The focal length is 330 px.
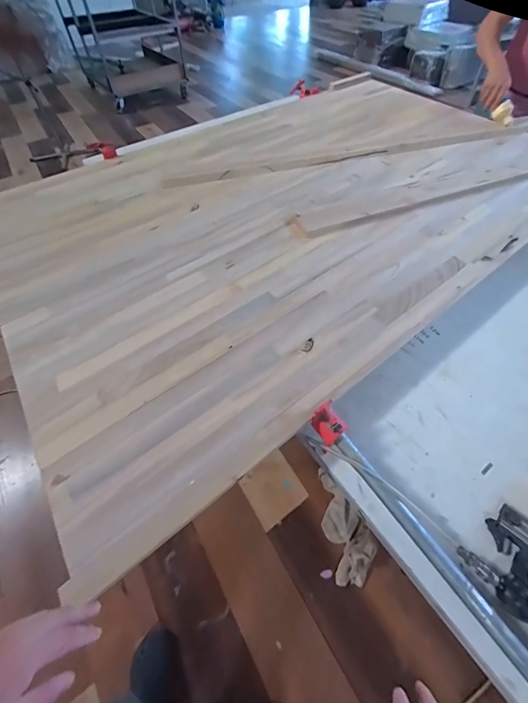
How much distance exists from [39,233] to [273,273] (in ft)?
2.246

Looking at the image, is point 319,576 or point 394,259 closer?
point 394,259

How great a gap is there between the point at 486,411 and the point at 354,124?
1.172 m

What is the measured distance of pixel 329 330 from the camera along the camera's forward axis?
2.354 ft

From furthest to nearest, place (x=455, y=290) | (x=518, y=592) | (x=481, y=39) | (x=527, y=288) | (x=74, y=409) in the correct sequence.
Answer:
1. (x=481, y=39)
2. (x=527, y=288)
3. (x=455, y=290)
4. (x=74, y=409)
5. (x=518, y=592)

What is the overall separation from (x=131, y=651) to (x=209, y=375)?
3.102 ft

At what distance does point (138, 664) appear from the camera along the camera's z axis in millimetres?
1110

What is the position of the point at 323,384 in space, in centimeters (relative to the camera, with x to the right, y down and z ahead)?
(11.7, 5.2, 65.7)

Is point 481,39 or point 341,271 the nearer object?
point 341,271

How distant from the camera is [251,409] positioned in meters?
0.643

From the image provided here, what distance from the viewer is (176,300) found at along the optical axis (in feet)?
2.517

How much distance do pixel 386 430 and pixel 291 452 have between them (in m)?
0.733

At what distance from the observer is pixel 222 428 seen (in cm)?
63.0

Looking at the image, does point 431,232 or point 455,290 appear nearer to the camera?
point 455,290

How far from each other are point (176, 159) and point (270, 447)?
1059 mm

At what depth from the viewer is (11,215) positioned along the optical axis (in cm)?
90.7

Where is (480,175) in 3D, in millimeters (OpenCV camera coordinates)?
(697, -573, 945)

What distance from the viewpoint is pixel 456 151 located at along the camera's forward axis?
1.035m

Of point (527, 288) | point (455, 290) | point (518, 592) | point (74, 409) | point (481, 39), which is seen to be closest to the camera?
point (518, 592)

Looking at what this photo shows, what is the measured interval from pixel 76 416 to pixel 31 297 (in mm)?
363

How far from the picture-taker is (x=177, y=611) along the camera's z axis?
1180 millimetres

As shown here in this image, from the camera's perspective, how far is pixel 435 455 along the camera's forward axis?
0.663 meters

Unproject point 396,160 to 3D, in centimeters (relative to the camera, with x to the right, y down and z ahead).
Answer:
(46.8, -68.6, 103.7)
